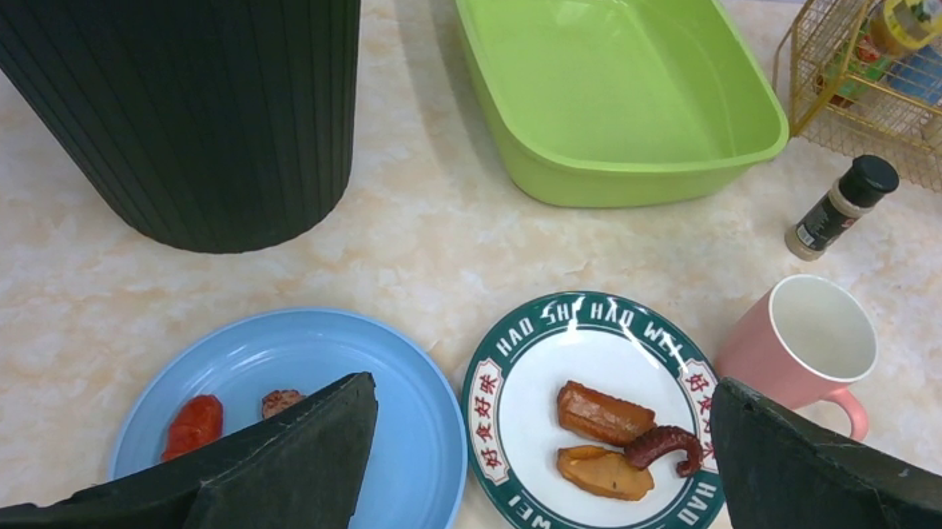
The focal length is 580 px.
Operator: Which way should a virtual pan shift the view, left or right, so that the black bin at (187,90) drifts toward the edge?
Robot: Right
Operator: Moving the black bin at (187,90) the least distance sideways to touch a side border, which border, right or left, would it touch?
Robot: Left
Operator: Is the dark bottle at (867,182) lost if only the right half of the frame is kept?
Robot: No
